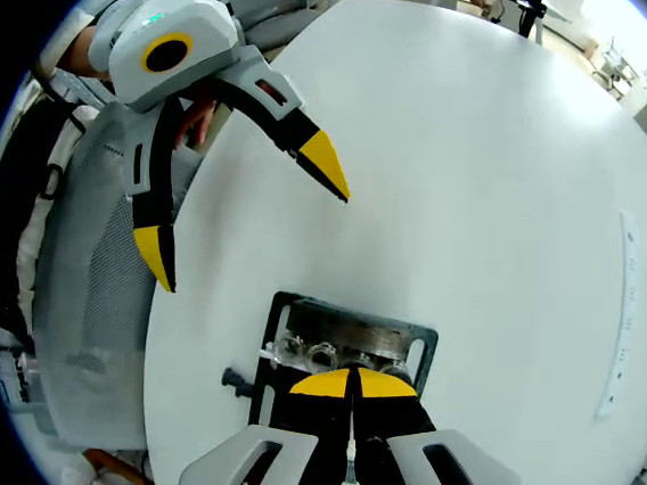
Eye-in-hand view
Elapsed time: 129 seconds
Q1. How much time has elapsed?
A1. The elapsed time is 129 seconds.

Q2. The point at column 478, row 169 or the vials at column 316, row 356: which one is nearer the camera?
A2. The vials at column 316, row 356

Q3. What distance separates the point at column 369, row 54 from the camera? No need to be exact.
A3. Roughly 274 mm

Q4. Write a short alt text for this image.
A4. Yellow-tipped grippers at a white table with a dark rack of small clear containers.

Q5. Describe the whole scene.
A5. A wide-angle view looks down on a white table where a gripper with black and yellow fingers reaches over a dark rack holding small clear containers. A second, similar gripper is open at the upper left, near a person's hand and a grey mesh chair. A white strip with markings lies on the right side of the table.

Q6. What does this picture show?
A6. It shows two grippers with yellow-tipped fingers at a white table, one of them over a dark rack holding small clear glass-like containers.

